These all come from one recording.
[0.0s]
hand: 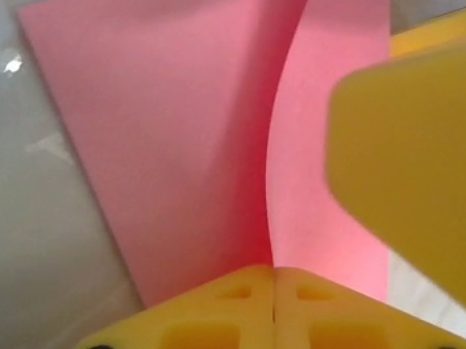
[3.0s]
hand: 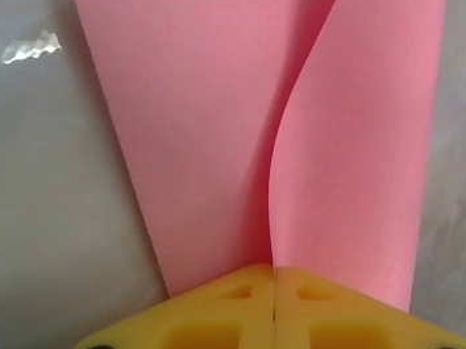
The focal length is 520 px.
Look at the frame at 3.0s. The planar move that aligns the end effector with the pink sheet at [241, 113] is 0.6 cm left and 3.4 cm up.
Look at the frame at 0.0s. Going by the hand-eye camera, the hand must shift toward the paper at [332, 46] up.
